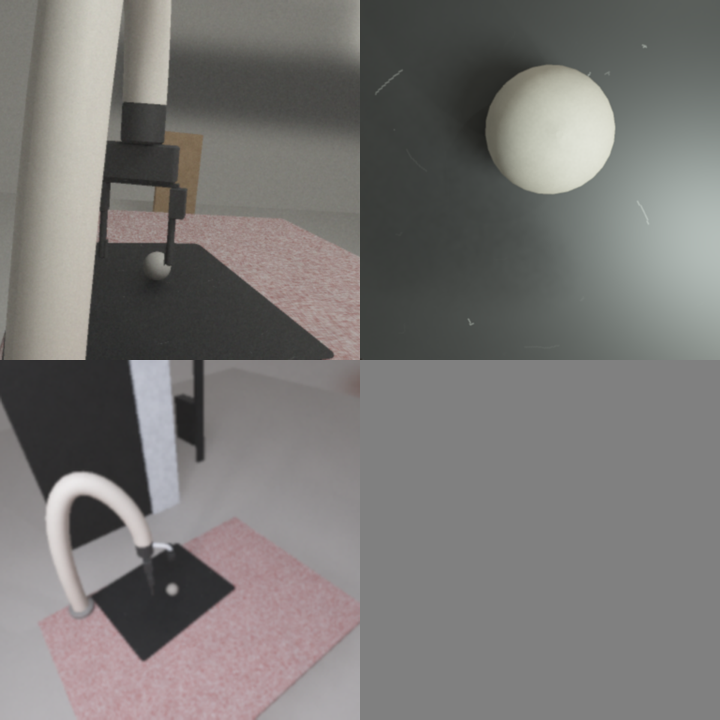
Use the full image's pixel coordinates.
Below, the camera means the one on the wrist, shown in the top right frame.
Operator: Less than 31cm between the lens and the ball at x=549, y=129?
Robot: yep
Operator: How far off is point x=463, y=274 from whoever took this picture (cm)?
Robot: 18cm
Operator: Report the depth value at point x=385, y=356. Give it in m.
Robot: 0.18m
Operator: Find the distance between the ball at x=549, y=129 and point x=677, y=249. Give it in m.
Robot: 0.09m
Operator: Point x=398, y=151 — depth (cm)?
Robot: 17cm
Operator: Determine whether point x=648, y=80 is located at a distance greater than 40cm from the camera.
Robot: nope
